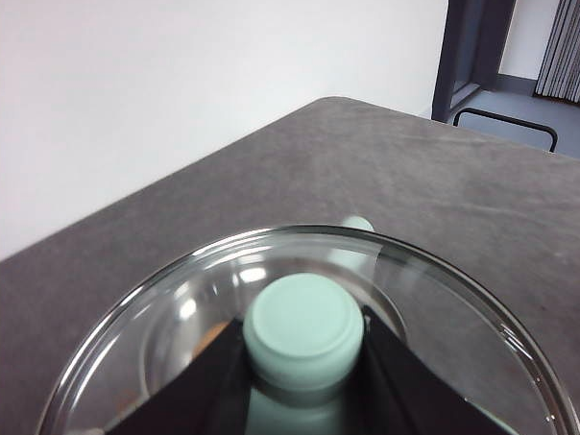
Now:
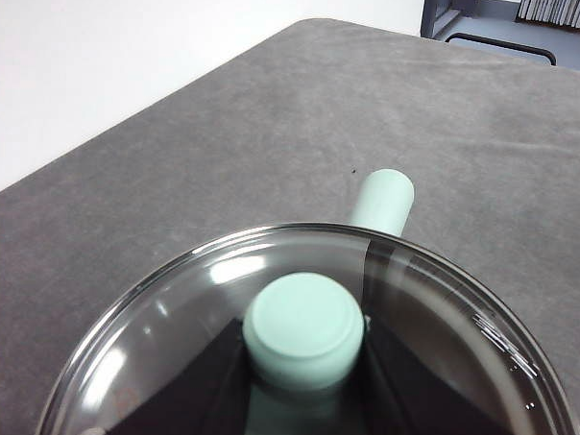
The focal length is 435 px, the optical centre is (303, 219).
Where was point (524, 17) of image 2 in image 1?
[541, 93]
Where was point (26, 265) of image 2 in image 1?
[98, 273]
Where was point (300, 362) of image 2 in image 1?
moved
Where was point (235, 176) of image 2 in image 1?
[257, 218]
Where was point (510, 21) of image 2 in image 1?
[527, 96]
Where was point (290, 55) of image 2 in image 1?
[310, 126]
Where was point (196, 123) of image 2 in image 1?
[230, 176]
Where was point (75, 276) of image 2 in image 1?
[133, 283]
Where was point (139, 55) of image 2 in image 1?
[192, 123]
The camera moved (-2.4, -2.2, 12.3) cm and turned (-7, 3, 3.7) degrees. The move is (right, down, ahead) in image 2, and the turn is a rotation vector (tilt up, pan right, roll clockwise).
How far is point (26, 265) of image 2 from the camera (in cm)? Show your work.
Match in image 1: (98, 273)
Lens distortion: small
With the camera's turn undone = (98, 273) rotated by (7, -3, -3.7) degrees = (74, 234)
Parallax in x = 74 - 26 = 48 px
Pixels from centre = 74 - 303 = -229 px
Depth = (focal length × move right - pixels from centre × move ahead) / parallax = (435 × (-2.4) - (-229) × 12.3) / 48 = (-1044 - (-2816.7)) / 48 = 1772.7 / 48 = 36.9 cm
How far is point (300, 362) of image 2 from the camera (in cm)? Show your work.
Match in image 1: it moved, so can't triangulate
Depth by eye ≈ 9.9 cm
